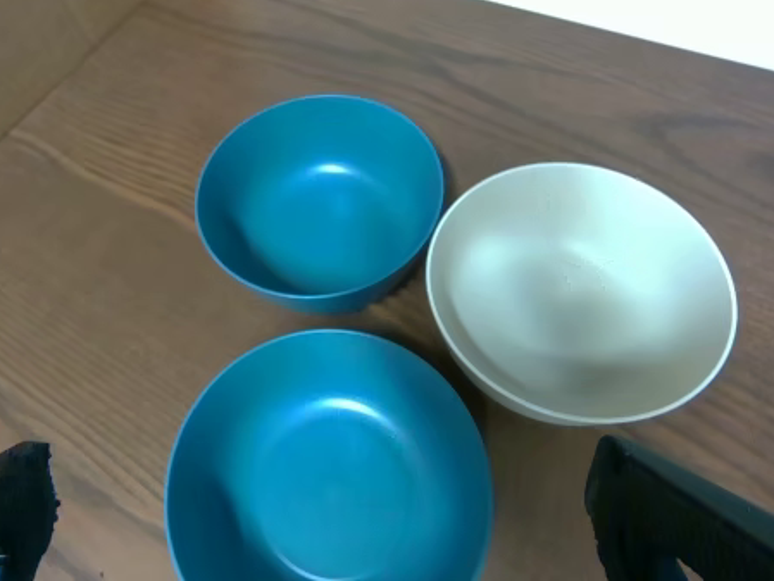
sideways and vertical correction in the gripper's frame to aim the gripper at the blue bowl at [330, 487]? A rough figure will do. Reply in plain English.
To line the gripper up with the blue bowl at [330, 487] in its own frame, it should move 0.01 metres right and 0.19 metres down.
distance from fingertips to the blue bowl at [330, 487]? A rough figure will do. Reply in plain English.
The separation between the fingertips and the blue bowl at [330, 487] measures 0.26 metres.
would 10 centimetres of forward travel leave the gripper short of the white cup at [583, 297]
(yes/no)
yes
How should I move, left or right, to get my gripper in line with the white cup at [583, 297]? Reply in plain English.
From the hand's current position, the white cup at [583, 297] is to the right.
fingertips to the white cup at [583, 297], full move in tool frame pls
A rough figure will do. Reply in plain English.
Measured from the fingertips in the gripper's frame, the white cup at [583, 297] lies 0.19 metres right, 0.11 metres down and 0.27 metres forward.
